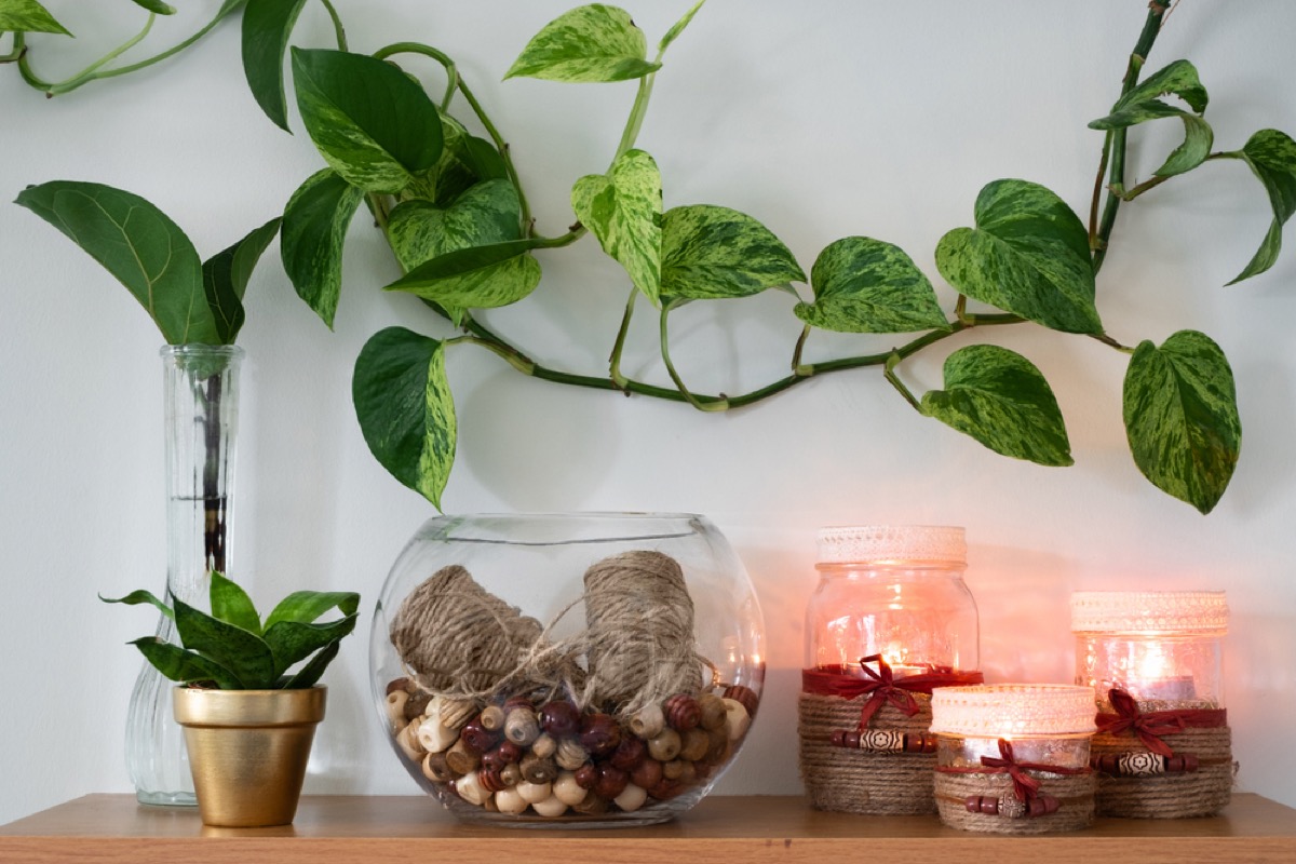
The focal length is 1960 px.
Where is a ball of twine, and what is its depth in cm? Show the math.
Position in the image: (639, 631)
Endpoints: (634, 551), (643, 706)
Size in the image = sqrt((643 - 634)^2 + (706 - 551)^2) = 155 px
Real size ≈ 7.2 cm
Depth = focal length * real size / size in the image = 1960 * 7.2 / 155 = 91.0 cm
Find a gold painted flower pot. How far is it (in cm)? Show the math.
Position in the image: (247, 751)
Endpoints: (244, 826), (252, 690)
Size in the image = sqrt((252 - 244)^2 + (826 - 690)^2) = 136 px
Real size ≈ 6.4 cm
Depth = focal length * real size / size in the image = 1960 * 6.4 / 136 = 92.2 cm
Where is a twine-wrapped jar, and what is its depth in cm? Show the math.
Position in the image: (881, 663)
Endpoints: (855, 811), (905, 526)
Size in the image = sqrt((905 - 855)^2 + (811 - 526)^2) = 289 px
Real size ≈ 14.5 cm
Depth = focal length * real size / size in the image = 1960 * 14.5 / 289 = 98.3 cm
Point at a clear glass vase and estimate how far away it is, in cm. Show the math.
Position in the image: (188, 547)
Endpoints: (153, 804), (212, 349)
Size in the image = sqrt((212 - 153)^2 + (804 - 349)^2) = 459 px
Real size ≈ 23.8 cm
Depth = focal length * real size / size in the image = 1960 * 23.8 / 459 = 101.6 cm
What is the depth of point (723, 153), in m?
1.095
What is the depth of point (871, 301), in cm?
101.8
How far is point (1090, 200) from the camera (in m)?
1.091
